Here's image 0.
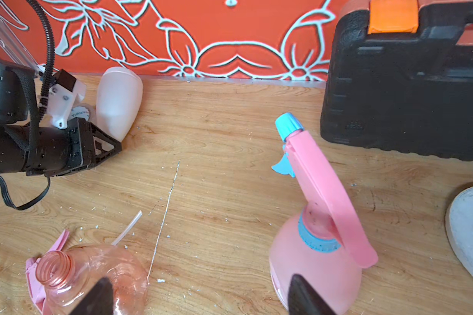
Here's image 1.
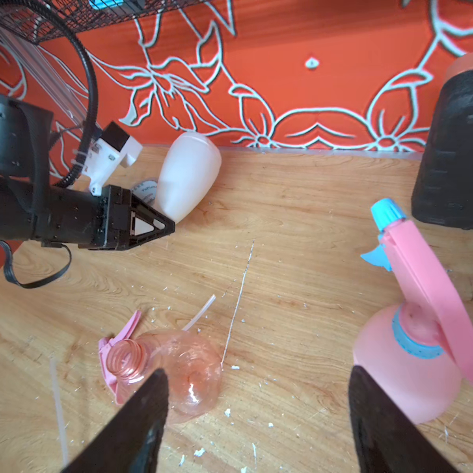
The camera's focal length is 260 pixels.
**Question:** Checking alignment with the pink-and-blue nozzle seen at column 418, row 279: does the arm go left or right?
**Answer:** Right.

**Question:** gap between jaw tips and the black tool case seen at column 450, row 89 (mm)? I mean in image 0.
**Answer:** Approx. 287 mm.

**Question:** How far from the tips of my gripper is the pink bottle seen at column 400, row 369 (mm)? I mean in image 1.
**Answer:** Approx. 133 mm.

